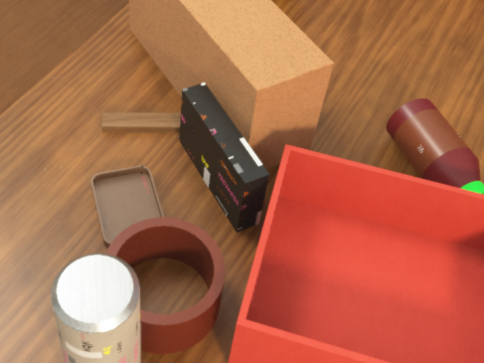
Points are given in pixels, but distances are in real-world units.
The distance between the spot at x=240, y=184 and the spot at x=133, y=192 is 11 cm.
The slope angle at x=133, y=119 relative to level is 0°.
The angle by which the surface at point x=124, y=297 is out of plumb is 89°.
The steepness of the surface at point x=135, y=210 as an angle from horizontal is 0°.
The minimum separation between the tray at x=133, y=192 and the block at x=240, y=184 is 4 cm.
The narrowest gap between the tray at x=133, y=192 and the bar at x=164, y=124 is 5 cm.
